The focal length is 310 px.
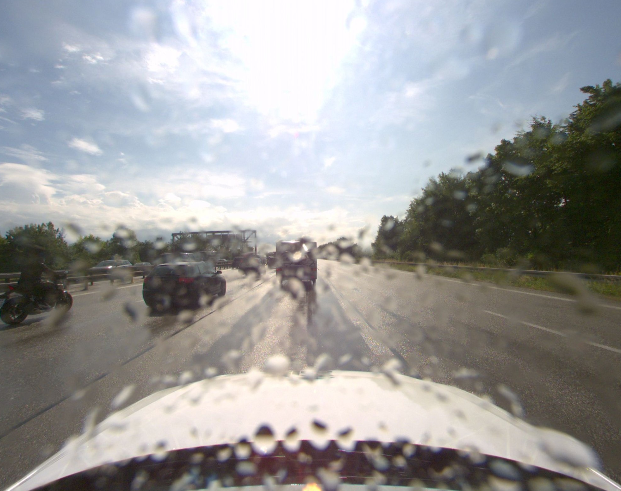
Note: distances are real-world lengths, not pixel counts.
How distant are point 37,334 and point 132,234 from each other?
68.0 meters

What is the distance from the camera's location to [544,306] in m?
9.00

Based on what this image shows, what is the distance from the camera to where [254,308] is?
9.12 metres

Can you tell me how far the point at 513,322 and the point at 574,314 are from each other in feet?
7.32

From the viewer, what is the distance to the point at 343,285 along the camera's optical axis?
1582 centimetres

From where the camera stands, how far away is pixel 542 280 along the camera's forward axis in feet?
46.1

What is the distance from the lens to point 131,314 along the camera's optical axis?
8236mm

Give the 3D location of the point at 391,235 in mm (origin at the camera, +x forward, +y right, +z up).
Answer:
(53869, 13934, 1621)

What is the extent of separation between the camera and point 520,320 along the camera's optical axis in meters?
6.98

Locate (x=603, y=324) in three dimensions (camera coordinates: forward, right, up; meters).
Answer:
(6.54, 6.12, -1.63)

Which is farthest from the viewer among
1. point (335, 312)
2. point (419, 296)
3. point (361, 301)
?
point (419, 296)

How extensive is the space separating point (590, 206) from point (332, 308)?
14823mm

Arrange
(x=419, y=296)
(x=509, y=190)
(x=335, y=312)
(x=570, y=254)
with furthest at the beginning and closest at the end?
(x=509, y=190), (x=570, y=254), (x=419, y=296), (x=335, y=312)

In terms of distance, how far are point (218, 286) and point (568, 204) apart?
58.2ft

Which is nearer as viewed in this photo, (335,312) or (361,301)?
(335,312)

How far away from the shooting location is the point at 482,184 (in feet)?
69.3

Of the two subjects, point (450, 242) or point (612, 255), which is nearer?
point (612, 255)

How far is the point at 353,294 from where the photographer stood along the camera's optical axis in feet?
40.2

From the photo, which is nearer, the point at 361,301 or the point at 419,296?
the point at 361,301

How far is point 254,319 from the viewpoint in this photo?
737 cm

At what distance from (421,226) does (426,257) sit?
4215 mm

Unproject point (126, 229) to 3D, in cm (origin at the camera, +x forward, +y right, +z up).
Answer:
(6389, -3897, 328)

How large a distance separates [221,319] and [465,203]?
2922cm
